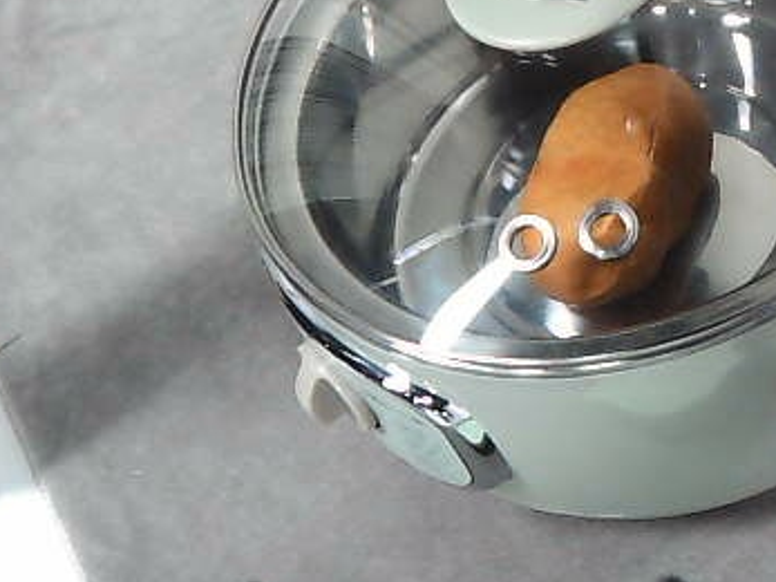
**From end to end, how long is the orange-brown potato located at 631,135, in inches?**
About 3.5 in.

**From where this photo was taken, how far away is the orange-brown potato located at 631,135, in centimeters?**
About 33.8 cm.

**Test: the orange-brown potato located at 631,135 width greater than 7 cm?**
Nope.

